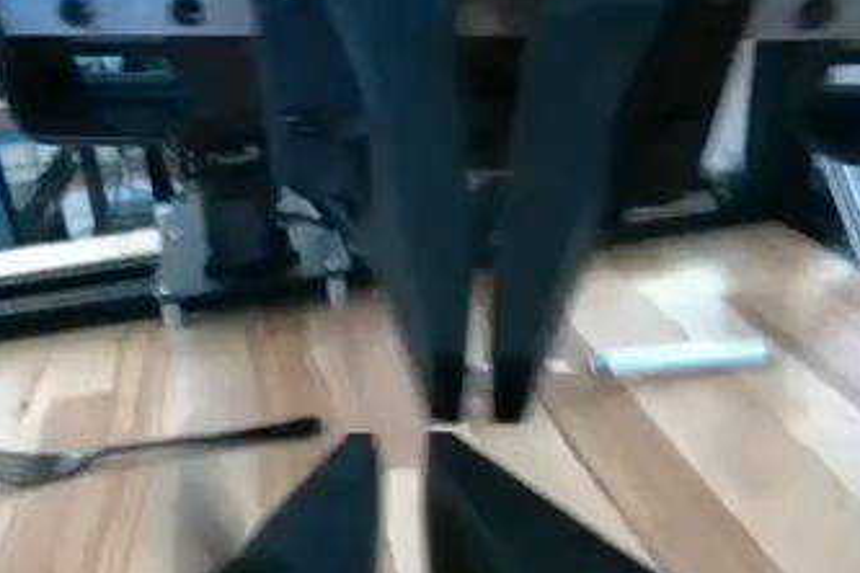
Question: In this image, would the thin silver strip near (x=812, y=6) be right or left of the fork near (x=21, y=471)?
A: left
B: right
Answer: B

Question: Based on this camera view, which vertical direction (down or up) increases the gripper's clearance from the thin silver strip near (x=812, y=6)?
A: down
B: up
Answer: A

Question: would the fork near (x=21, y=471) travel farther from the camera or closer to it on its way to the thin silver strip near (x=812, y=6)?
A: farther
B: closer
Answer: B

